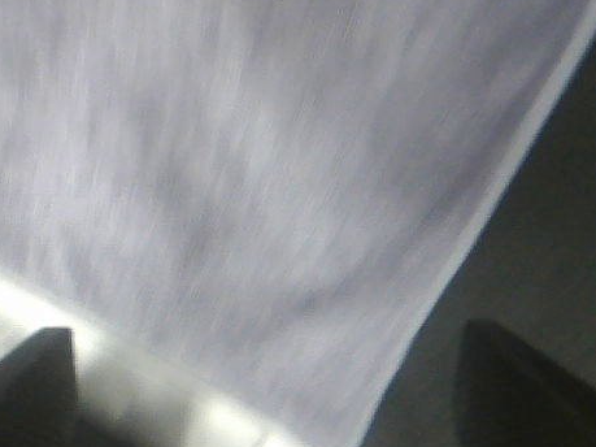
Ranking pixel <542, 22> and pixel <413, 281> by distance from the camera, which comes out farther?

pixel <413, 281>

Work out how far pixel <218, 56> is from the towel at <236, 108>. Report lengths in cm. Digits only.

2.0

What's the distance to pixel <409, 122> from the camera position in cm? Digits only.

22.5

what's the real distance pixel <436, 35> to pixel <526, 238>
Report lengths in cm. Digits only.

7.6

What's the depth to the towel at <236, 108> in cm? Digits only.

24.1

